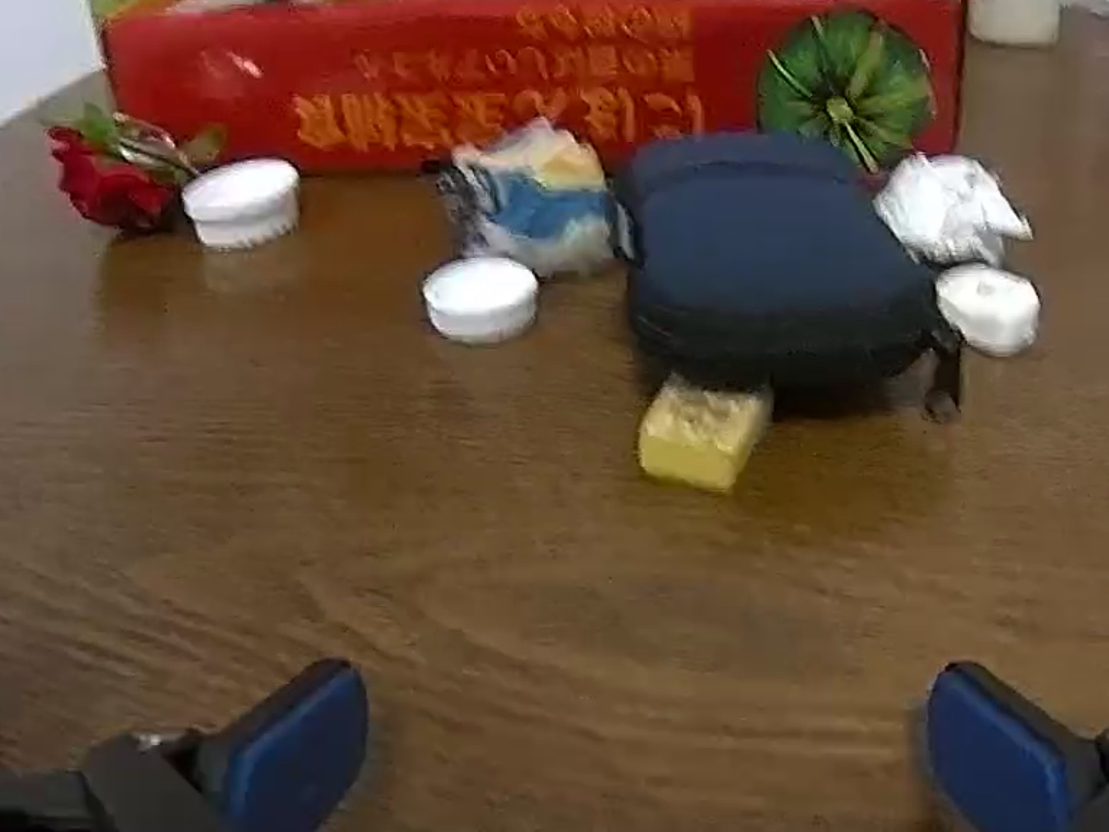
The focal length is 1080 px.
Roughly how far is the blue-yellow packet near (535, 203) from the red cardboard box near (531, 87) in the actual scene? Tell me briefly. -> Around 6.3 cm, point to point.
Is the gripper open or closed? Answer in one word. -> Open
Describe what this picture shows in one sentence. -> A gripper with two blue-padded fingers faces a brown wooden table holding a dark blue zippered case, a yellow block, small round white objects, crumpled wrappers and a red flower, with a red box behind them.
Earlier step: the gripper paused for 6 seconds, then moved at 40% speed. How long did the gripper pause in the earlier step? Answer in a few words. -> 6 seconds
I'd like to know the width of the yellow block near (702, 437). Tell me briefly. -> Best guess: 2.5 cm.
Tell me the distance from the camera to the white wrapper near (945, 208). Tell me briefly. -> Looks like 29.6 cm.
